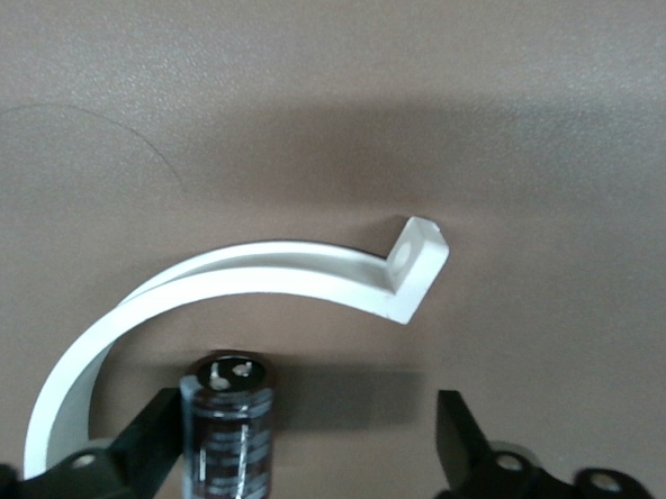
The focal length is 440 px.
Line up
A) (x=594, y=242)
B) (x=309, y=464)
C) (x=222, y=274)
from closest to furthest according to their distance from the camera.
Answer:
(x=222, y=274)
(x=594, y=242)
(x=309, y=464)

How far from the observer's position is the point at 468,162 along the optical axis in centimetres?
13.5

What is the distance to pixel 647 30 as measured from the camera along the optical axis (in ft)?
0.41

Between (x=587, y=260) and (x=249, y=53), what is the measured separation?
0.13m

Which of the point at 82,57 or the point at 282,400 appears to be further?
the point at 282,400

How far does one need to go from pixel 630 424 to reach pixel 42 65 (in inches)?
9.17

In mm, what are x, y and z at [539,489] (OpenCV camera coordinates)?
(47, 55, 98)

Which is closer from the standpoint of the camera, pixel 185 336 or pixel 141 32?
pixel 141 32

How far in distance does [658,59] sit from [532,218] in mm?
58

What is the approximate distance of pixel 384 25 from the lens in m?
0.12

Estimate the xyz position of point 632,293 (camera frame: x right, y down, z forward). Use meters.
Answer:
(0.103, 0.015, 0.148)

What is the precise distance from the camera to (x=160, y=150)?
0.13 metres

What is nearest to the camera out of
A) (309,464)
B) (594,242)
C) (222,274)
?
(222,274)

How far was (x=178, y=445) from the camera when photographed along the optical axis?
0.15m

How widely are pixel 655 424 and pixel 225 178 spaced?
7.11 inches

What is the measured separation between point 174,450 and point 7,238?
0.09 meters

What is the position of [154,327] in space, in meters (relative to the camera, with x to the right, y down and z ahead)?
(-0.061, 0.027, 0.148)

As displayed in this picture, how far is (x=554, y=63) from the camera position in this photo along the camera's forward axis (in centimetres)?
12.7

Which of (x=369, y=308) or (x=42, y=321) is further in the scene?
(x=42, y=321)

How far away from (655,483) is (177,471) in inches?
7.35

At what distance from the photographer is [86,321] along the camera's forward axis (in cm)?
14.8

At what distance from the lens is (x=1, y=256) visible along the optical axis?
0.14 metres

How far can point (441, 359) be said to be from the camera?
15.3 centimetres
